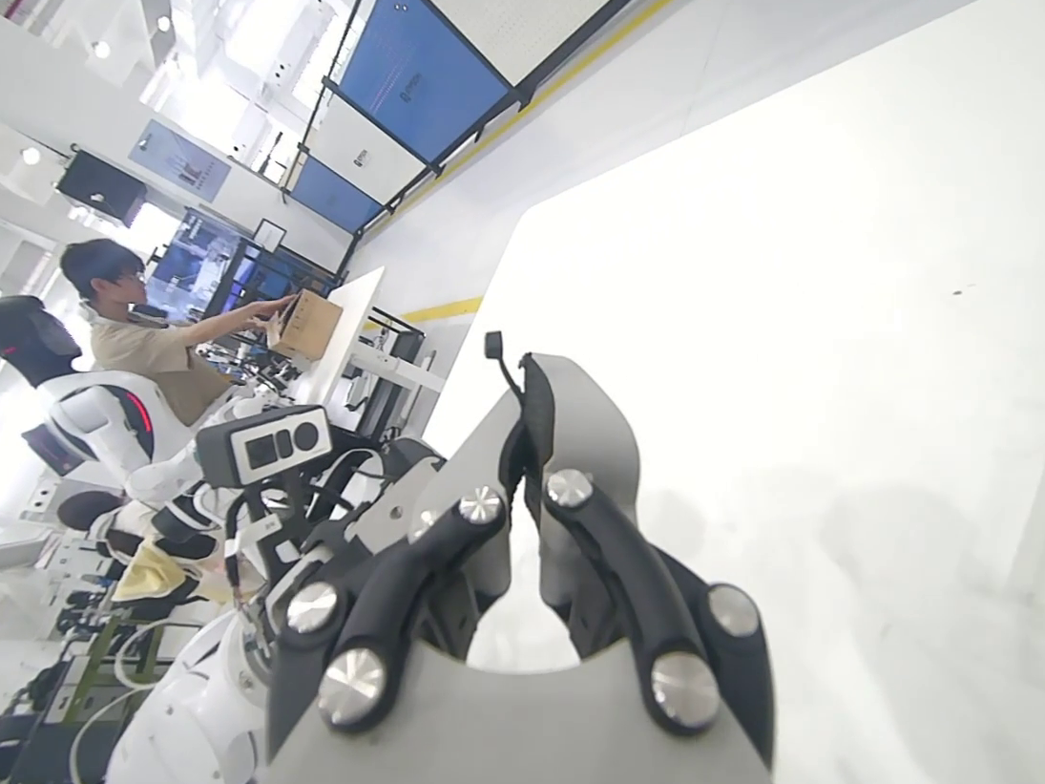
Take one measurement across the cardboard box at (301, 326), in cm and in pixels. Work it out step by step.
Physical size ≈ 26.2 cm
Opposite edges: (288, 356), (316, 294)
Size in pixels = √((316 - 288)² + (356 - 294)²) = 68 px
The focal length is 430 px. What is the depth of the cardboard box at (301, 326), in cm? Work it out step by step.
Distance = focal length × physical size / size in pixels = 430 × 26.2 / 68 = 165.7 cm
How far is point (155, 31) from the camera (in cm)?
402.5
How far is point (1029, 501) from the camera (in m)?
0.187
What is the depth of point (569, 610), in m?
0.091
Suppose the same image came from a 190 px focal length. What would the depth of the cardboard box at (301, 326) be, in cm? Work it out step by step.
Distance = focal length × physical size / size in pixels = 190 × 26.2 / 68 = 73.2 cm
